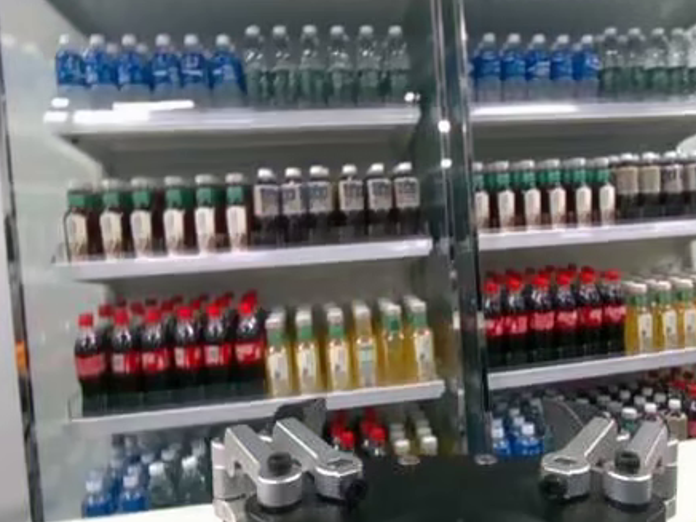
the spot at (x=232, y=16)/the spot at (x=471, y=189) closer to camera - the spot at (x=471, y=189)
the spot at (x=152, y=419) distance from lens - 1.2 m
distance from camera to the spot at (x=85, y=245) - 1.3 m
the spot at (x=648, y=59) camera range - 1.4 m
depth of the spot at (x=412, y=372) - 1.3 m
